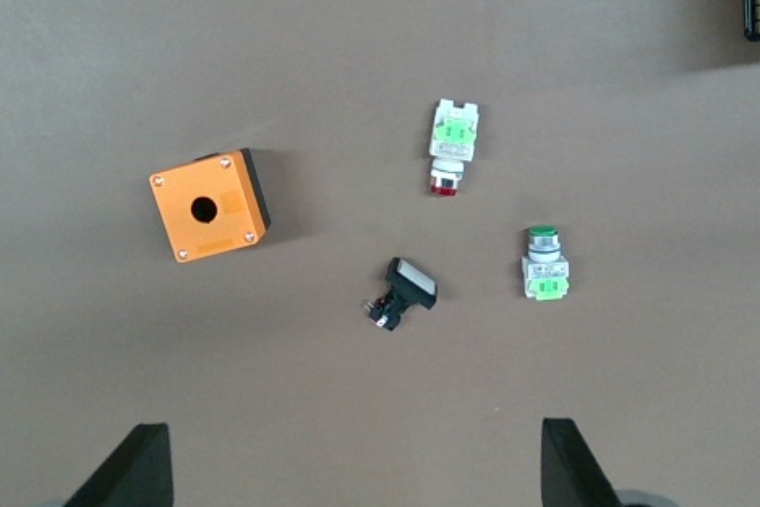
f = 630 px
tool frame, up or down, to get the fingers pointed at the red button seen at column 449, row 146 Up.
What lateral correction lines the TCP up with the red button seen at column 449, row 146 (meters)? Right: 0.052 m.
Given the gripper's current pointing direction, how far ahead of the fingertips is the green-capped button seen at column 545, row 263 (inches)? 15.8 in.
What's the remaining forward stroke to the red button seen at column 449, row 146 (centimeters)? 39.1 cm.
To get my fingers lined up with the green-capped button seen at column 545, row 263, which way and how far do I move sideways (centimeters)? Right: 14.0 cm.
